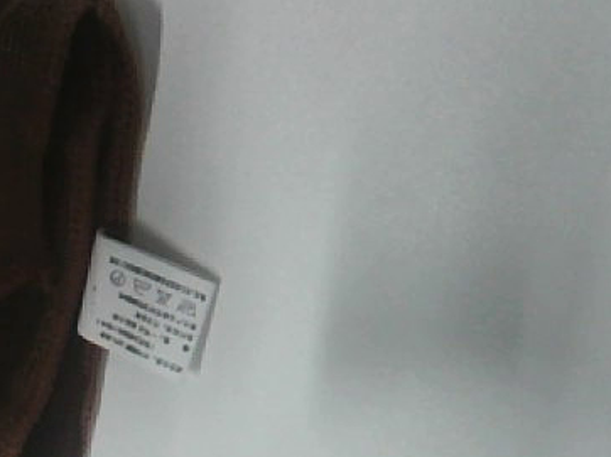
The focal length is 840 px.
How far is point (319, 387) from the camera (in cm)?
17.9
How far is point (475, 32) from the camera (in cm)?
14.9
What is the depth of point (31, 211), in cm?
17.7
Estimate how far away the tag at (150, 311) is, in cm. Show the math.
Real span ≈ 3.0 cm
Opposite edges: (88, 284), (202, 334)
Span in the image = √((202 - 88)² + (334 - 284)²) = 124 px
Depth = focal length · real span / span in the image = 840 · 3.0 / 124 = 20.3 cm
